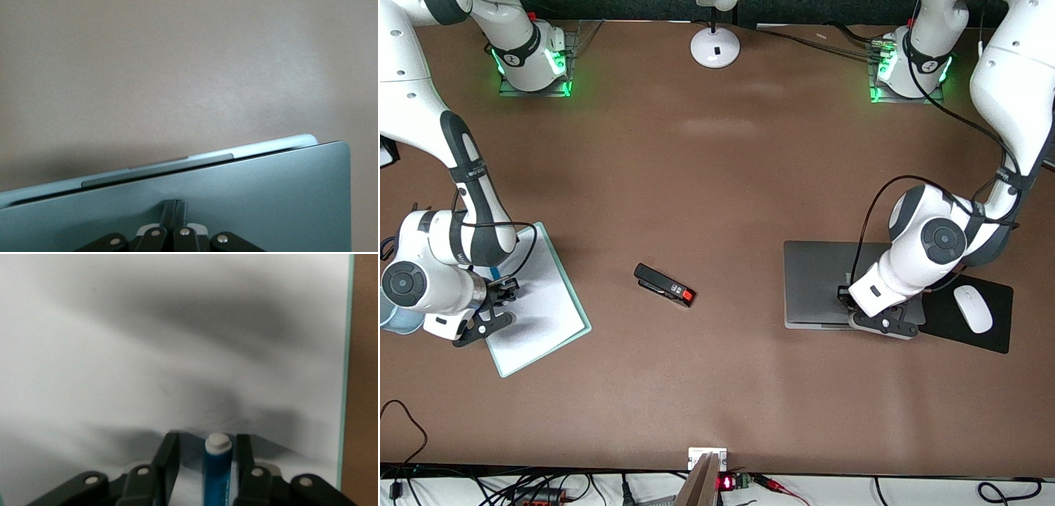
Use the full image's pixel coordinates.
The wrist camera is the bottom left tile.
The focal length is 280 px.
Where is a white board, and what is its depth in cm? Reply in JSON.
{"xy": [175, 284], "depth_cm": 13.8}
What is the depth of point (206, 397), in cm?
15.4
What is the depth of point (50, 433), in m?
0.164
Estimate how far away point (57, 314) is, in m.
0.144
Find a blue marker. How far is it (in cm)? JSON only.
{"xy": [215, 479], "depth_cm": 14.9}
